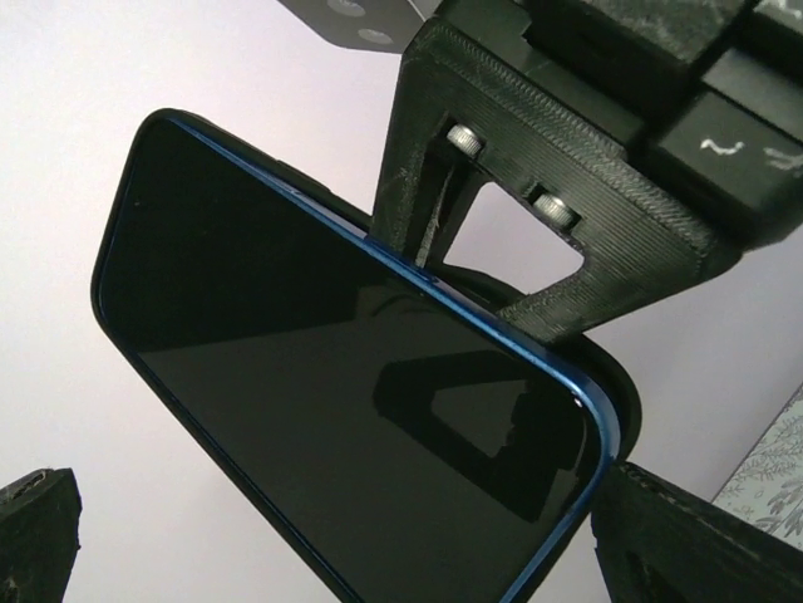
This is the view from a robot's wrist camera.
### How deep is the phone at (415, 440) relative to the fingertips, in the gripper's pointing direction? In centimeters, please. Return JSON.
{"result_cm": 1.6}

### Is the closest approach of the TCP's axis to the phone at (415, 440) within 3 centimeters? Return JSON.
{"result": true}

